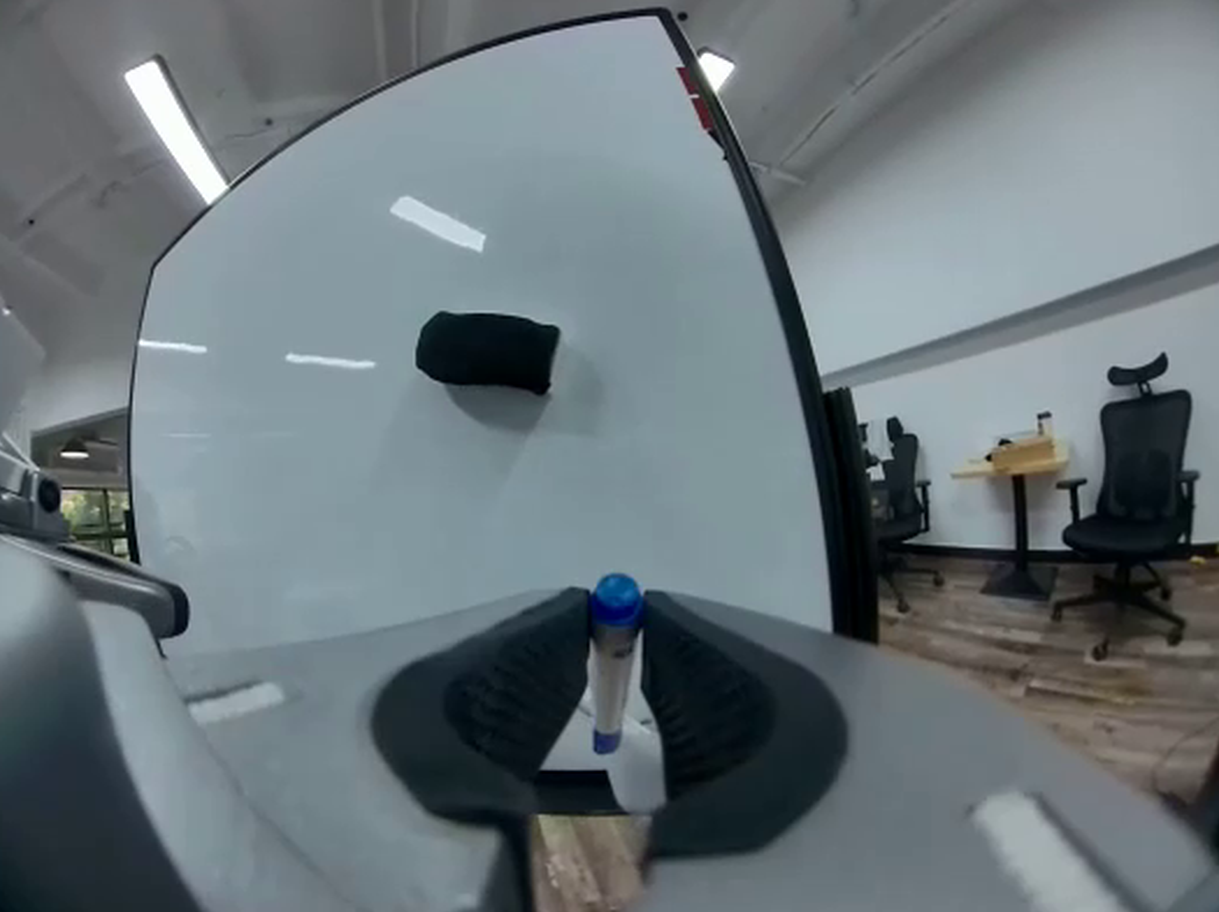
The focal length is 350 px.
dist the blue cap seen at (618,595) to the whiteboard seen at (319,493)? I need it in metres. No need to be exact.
Looks like 0.36 metres.
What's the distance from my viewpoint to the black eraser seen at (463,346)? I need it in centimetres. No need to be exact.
That's 25 centimetres.
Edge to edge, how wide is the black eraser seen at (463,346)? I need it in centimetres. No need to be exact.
5 centimetres or so.
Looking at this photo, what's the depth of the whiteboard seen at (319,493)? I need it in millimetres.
That's 288 millimetres.
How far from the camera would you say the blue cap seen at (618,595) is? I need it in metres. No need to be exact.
0.10 metres from the camera.
